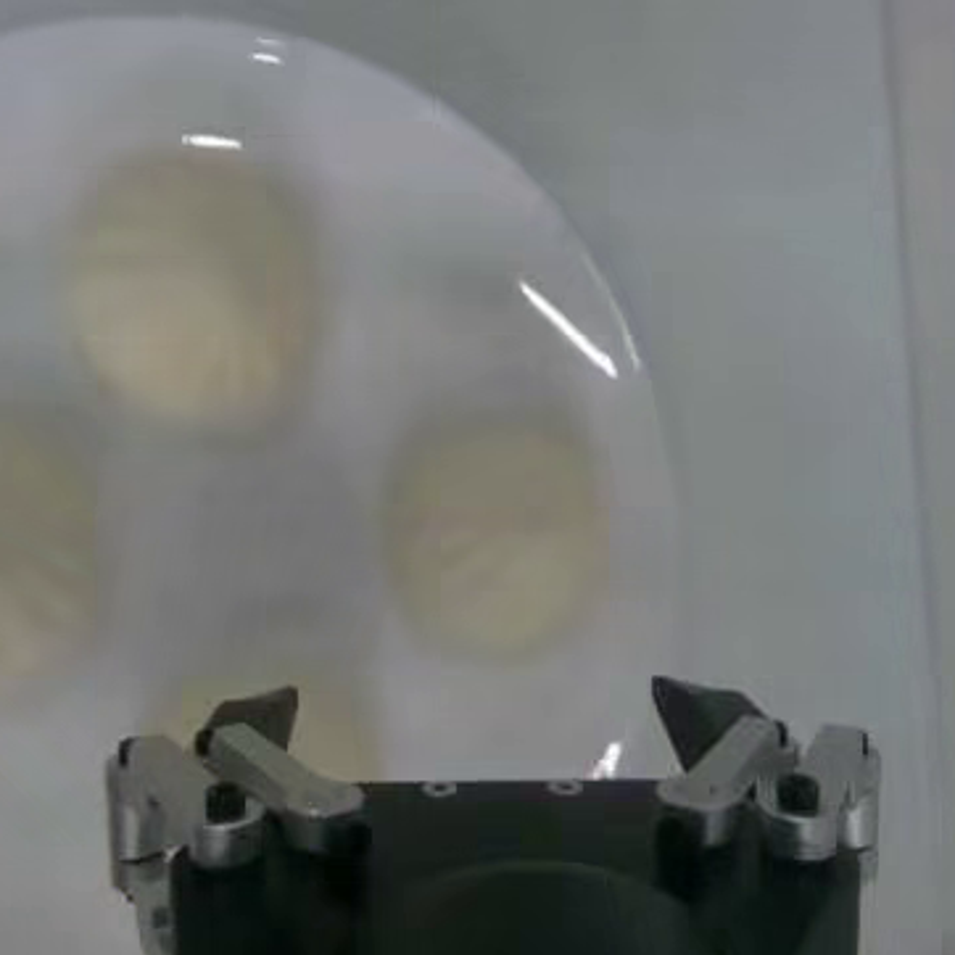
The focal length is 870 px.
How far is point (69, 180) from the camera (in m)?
0.254
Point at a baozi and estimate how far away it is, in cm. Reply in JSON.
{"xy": [499, 534], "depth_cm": 31.7}
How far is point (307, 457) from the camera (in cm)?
29.1
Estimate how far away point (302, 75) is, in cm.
27.4
